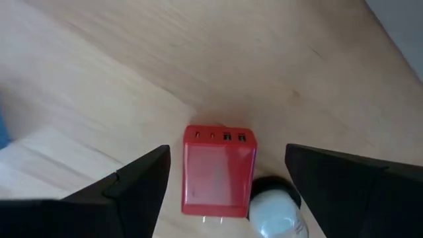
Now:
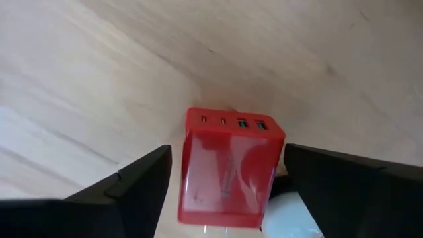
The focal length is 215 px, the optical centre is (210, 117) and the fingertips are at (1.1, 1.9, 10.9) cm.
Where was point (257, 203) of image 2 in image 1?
[242, 198]
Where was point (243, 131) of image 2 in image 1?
[227, 142]
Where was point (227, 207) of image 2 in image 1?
[219, 201]
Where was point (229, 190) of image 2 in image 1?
[220, 188]
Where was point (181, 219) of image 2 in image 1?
[184, 211]
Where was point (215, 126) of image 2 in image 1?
[205, 140]
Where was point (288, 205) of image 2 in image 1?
[268, 201]
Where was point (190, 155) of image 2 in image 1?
[188, 162]
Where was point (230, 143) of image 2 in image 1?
[217, 153]
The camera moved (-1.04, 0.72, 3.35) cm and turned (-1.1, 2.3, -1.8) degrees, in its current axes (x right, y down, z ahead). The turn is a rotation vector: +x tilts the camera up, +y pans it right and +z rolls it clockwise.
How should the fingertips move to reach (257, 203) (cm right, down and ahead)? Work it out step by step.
Same point in image 1: (242, 198)
Lens distortion: small
With the camera's turn undone = (242, 198) rotated by (1.1, -2.3, 1.8) degrees = (231, 194)
Parallax in x = 231 − 257 = -26 px
Pixels from centre = 231 − 210 = 21 px
Depth = (focal length × move right − pixels from centre × move ahead) ÷ parallax = (215 × (-1.04) − 21 × 3.35) ÷ (-26) = (-223.6 − 70.35) ÷ (-26) = -293.95 ÷ (-26) = 11.3 cm
Right of the camera = (x − centre x) × depth ÷ focal length = (257 − 210) × 11.3 ÷ 215 = 2.5 cm
Down from the camera = (y − centre y) × depth ÷ focal length = (203 − 117) × 11.3 ÷ 215 = 4.5 cm
Offset = (right, down, depth) − fingertips = (2.5, 4.5, 11.3) − (1.1, 1.9, 10.9) = (1.4, 2.6, 0.4) cm
Between the fingers? no
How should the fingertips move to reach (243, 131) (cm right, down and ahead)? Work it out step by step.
Same point in image 1: (227, 142)
Lens distortion: small
With the camera's turn undone = (227, 142) rotated by (1.1, -2.3, 1.8) degrees = (218, 138)
Parallax in x = 218 − 243 = -25 px
Pixels from centre = 218 − 210 = 8 px
Depth = (focal length × move right − pixels from centre × move ahead) ÷ parallax = (215 × (-1.04) − 8 × 3.35) ÷ (-25) = (-223.6 − 26.8) ÷ (-25) = -250.4 ÷ (-25) = 10.0 cm
Right of the camera = (x − centre x) × depth ÷ focal length = (243 − 210) × 10.0 ÷ 215 = 1.5 cm
Down from the camera = (y − centre y) × depth ÷ focal length = (131 − 117) × 10.0 ÷ 215 = 0.7 cm
Offset = (right, down, depth) − fingertips = (1.5, 0.7, 10.0) − (1.1, 1.9, 10.9) = (0.4, -1.2, -0.9) cm
Between the fingers? maybe
